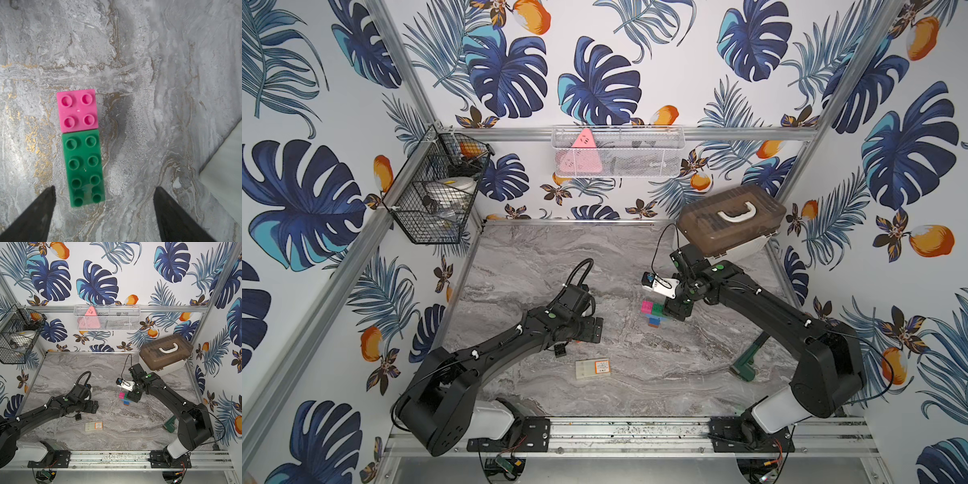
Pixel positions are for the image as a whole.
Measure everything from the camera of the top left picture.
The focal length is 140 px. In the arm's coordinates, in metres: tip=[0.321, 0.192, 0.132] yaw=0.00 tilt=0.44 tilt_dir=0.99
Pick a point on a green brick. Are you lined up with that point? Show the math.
Green brick: at (84, 167)
Where the gripper would land: (98, 176)
Error right in the image ≈ -0.013 m
Error up in the image ≈ 0.009 m
Image right, in the arm's axes = (cos(yaw), sin(yaw)) = (cos(0.00), sin(0.00)) = (1.000, 0.000)
Image up, in the arm's axes = (-sin(yaw), cos(yaw)) = (0.000, 1.000)
Move = error right × image right + error up × image up = -0.013 × (1.000, 0.000) + 0.009 × (0.000, 1.000) = (-0.013, 0.009) m
Goal = tip + move = (0.321, 0.192) + (-0.013, 0.009) = (0.308, 0.201) m
Distance to move = √((-0.013)² + 0.009²) = 0.016 m
Lined up (within 0.02 m)? 0.016 < 0.02, so yes
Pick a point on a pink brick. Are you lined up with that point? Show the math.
Pink brick: at (77, 110)
Where the gripper would land: (98, 176)
Error right in the image ≈ -0.017 m
Error up in the image ≈ 0.055 m
Image right, in the arm's axes = (cos(yaw), sin(yaw)) = (cos(0.00), sin(0.00)) = (1.000, 0.000)
Image up, in the arm's axes = (-sin(yaw), cos(yaw)) = (0.000, 1.000)
Move = error right × image right + error up × image up = -0.017 × (1.000, 0.000) + 0.055 × (0.000, 1.000) = (-0.017, 0.055) m
Goal = tip + move = (0.321, 0.192) + (-0.017, 0.055) = (0.304, 0.247) m
Distance to move = √((-0.017)² + 0.055²) = 0.058 m
Lined up (within 0.02 m)? 0.058 ≥ 0.02, so no
